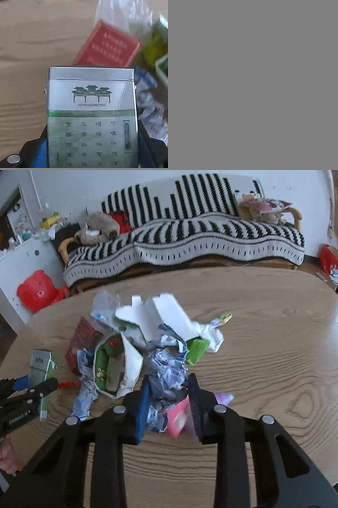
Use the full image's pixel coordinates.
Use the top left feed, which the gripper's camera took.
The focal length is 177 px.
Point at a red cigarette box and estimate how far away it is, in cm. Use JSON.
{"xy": [106, 46], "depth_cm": 18.6}
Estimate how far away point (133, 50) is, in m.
0.184
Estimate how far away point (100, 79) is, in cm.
11.5
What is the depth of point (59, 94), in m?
0.108
